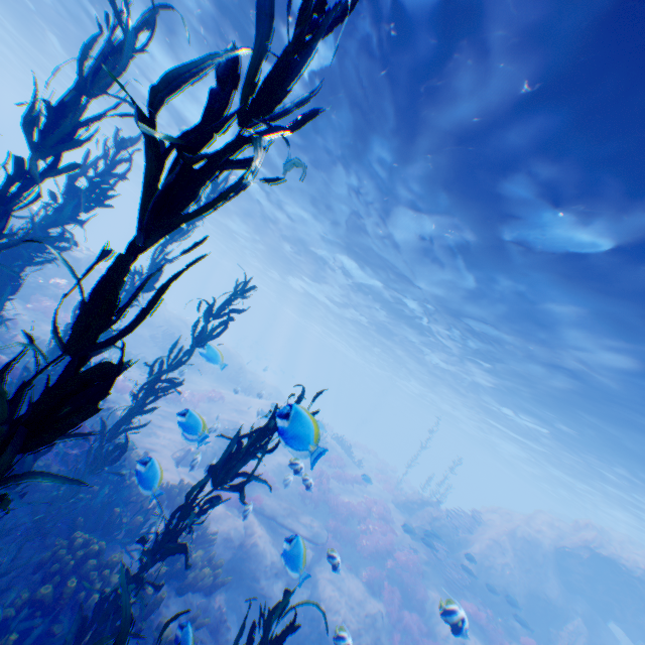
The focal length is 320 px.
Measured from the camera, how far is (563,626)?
15906 millimetres

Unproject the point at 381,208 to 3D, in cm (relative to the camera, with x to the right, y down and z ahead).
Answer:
(228, -442, 1247)

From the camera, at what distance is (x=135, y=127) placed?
24578 millimetres

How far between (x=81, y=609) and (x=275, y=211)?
19640mm

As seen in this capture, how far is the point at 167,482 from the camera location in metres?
9.97

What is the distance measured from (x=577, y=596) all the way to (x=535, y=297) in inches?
795

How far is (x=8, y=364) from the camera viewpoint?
1.99m

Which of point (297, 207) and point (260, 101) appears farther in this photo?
point (297, 207)

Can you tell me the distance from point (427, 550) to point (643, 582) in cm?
1062

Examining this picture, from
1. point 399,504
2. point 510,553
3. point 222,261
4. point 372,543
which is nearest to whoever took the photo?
point 372,543

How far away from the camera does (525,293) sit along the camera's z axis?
11258 millimetres

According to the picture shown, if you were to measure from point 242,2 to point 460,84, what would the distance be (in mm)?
6283

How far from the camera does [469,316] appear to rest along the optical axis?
1562 cm

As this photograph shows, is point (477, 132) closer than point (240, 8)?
Yes

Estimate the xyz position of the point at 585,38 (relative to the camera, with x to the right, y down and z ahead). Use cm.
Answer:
(403, -435, 495)

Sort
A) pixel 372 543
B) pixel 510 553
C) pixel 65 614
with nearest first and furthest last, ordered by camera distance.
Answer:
pixel 65 614 < pixel 372 543 < pixel 510 553

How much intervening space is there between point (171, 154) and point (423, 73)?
7.34 meters

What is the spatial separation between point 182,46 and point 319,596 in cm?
2212

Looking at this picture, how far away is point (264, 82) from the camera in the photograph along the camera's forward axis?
193 centimetres

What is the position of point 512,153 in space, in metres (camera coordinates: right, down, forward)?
(4.27, -3.79, 7.25)

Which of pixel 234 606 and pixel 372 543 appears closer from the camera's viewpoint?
pixel 234 606

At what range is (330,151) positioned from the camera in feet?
37.8

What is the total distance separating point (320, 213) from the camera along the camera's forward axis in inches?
644
